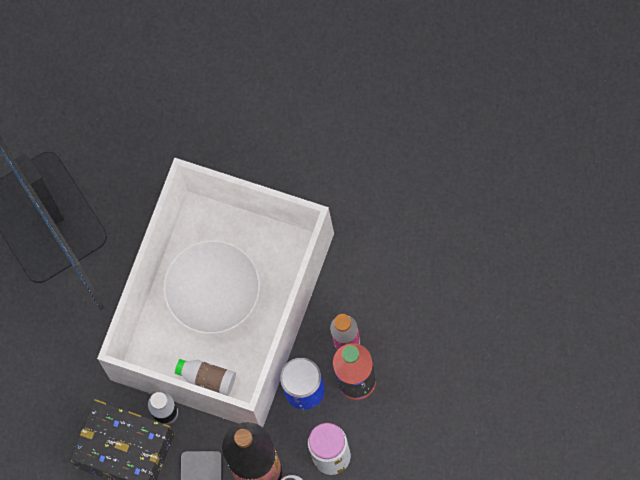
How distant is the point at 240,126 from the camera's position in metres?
5.395

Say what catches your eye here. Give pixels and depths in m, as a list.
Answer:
- bottle (163, 408): 5.158 m

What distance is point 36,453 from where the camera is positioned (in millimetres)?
5246

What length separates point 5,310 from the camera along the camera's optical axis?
5325mm

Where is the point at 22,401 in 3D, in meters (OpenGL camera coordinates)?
(-0.553, -0.300, -5.275)

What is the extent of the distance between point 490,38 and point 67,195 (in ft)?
2.816

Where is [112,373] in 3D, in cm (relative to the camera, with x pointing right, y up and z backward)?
(-38.0, -24.5, -520.1)

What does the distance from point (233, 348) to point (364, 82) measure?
1.881 ft

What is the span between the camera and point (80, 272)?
493.8 cm

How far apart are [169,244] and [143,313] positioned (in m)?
0.141

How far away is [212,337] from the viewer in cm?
528.1

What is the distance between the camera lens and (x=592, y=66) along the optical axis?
5382 mm

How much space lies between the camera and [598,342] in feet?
17.171

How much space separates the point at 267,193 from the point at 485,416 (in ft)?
1.879

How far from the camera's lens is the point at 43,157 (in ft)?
17.694
